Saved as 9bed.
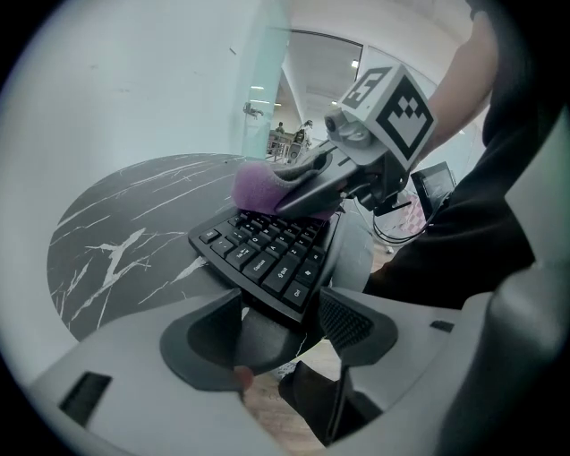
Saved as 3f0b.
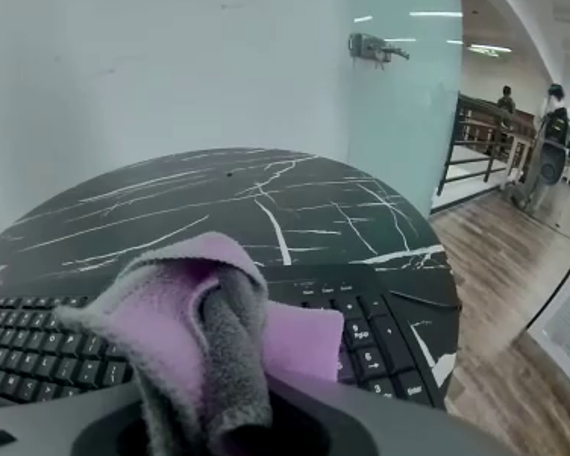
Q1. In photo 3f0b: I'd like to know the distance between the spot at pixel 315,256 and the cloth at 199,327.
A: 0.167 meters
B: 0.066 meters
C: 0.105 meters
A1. A

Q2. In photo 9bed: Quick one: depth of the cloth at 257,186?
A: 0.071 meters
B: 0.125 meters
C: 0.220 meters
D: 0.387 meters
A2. B

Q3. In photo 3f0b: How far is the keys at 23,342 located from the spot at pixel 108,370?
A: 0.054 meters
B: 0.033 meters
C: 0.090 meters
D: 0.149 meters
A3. C

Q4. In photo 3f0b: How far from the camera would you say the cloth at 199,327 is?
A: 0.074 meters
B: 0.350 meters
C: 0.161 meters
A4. A

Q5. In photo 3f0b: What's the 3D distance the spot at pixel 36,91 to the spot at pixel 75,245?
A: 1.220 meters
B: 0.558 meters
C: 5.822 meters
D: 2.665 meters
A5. B

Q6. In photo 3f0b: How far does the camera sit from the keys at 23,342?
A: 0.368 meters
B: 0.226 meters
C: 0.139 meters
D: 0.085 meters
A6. D

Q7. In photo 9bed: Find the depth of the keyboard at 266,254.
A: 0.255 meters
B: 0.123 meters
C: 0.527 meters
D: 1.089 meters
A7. B

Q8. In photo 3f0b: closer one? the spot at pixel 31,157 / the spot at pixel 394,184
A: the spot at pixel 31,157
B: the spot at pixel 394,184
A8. A

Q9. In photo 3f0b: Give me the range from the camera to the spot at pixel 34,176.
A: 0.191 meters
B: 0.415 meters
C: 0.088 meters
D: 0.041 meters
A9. B

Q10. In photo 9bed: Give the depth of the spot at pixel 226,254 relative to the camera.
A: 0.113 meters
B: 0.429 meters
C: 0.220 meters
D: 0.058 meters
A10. A

